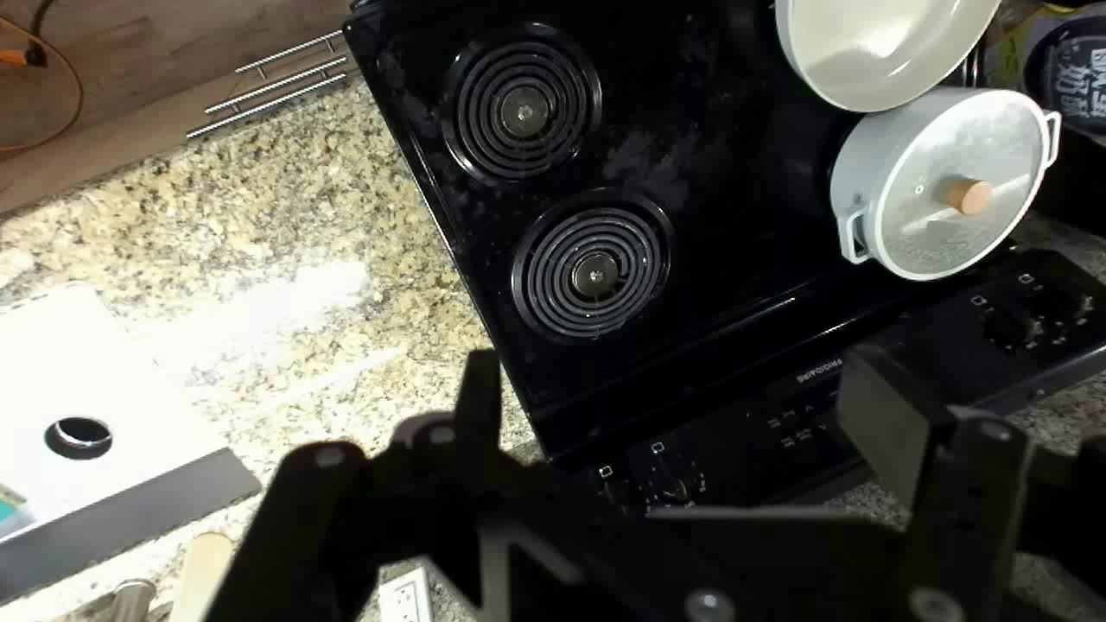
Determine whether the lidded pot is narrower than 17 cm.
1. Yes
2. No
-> 2
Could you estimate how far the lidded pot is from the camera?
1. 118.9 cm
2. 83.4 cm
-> 2
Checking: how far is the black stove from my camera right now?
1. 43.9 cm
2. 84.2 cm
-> 2
